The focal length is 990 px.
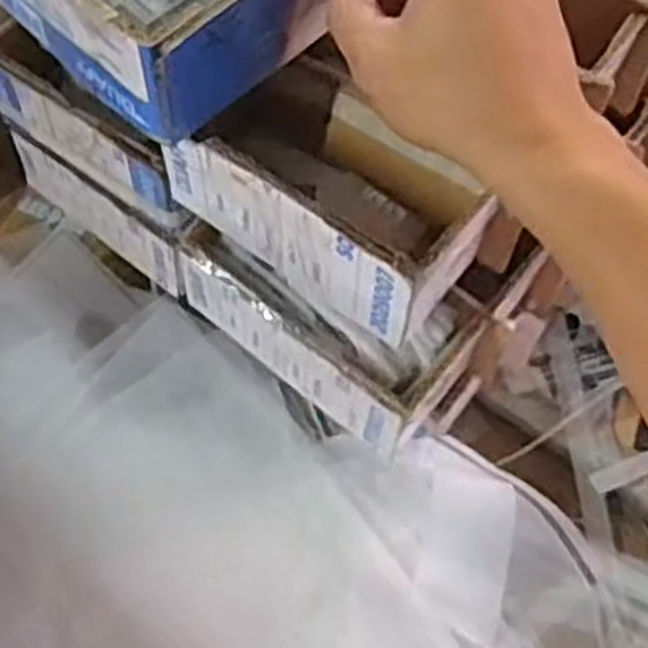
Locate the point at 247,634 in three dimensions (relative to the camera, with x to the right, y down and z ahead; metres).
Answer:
(-0.049, 0.191, 0.637)

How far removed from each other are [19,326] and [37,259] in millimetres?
50

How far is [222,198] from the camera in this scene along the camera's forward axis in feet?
1.616

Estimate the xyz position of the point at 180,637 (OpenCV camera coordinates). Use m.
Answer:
(-0.090, 0.194, 0.634)

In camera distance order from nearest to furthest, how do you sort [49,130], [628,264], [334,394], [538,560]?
[628,264] → [334,394] → [49,130] → [538,560]

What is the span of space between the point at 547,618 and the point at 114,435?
0.299m

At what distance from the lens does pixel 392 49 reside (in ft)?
1.285

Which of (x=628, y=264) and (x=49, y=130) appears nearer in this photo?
(x=628, y=264)

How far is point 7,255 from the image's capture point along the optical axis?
69.7 centimetres

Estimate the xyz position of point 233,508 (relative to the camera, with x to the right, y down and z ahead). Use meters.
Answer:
(-0.061, 0.120, 0.663)

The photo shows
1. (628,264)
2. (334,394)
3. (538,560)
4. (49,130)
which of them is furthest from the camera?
(538,560)

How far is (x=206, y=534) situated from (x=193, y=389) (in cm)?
9.7

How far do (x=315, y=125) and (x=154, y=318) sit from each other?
23.7cm

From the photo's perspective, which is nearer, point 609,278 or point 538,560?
point 609,278

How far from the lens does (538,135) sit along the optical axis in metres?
0.377

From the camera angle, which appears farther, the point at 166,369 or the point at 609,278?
the point at 166,369

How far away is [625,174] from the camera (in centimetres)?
37.5

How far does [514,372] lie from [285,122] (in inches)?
9.96

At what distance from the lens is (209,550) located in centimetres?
65.4

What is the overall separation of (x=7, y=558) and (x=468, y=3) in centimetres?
46.2

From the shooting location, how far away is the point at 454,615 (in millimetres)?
646

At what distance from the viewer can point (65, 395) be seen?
26.62 inches

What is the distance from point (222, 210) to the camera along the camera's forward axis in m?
0.503
